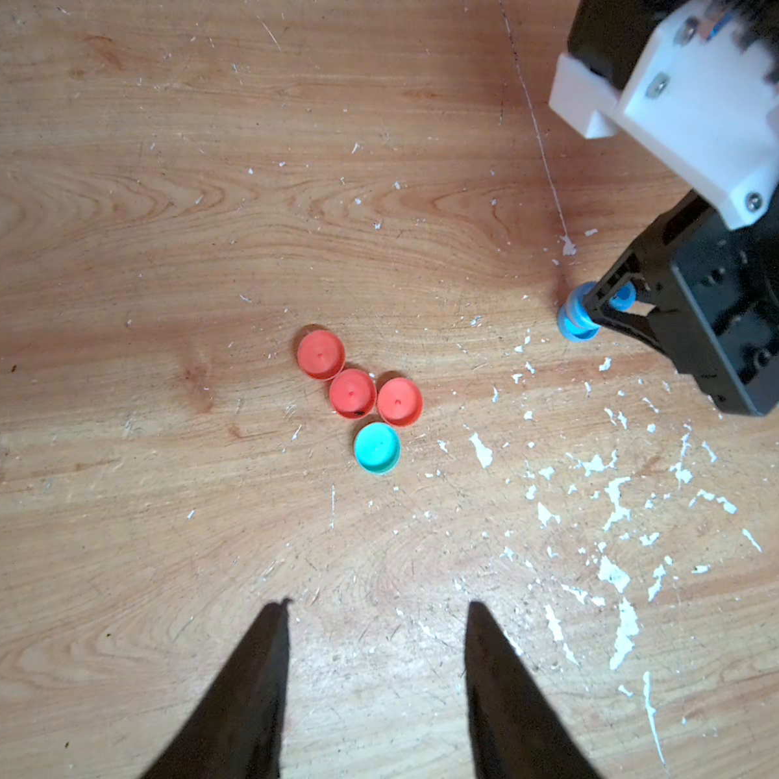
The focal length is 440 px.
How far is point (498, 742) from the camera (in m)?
0.068
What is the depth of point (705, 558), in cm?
28.3
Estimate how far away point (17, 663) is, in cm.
20.8
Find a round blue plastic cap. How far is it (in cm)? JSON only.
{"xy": [375, 447], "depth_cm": 24.6}
